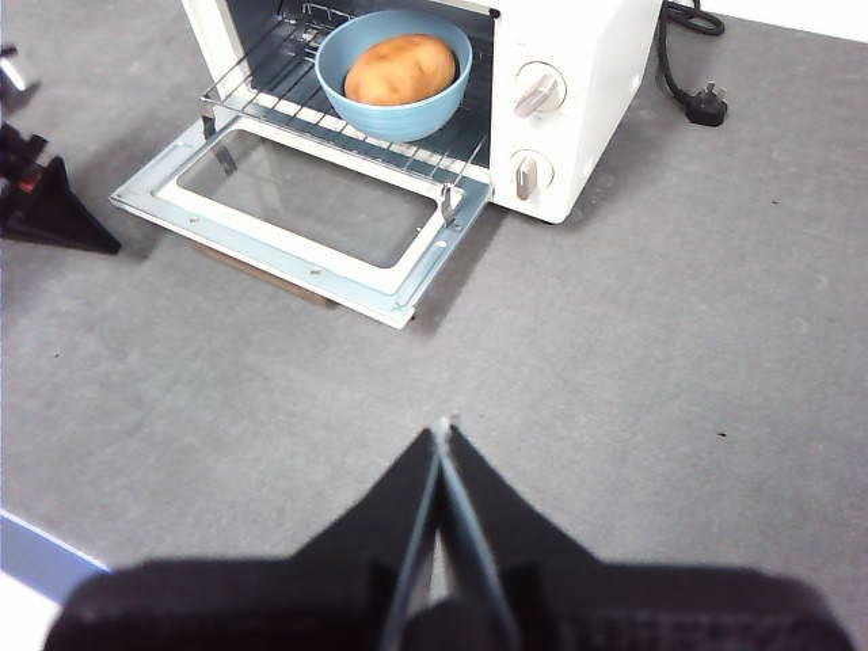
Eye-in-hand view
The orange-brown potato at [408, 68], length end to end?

3.3in

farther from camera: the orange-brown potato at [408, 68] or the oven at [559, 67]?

the orange-brown potato

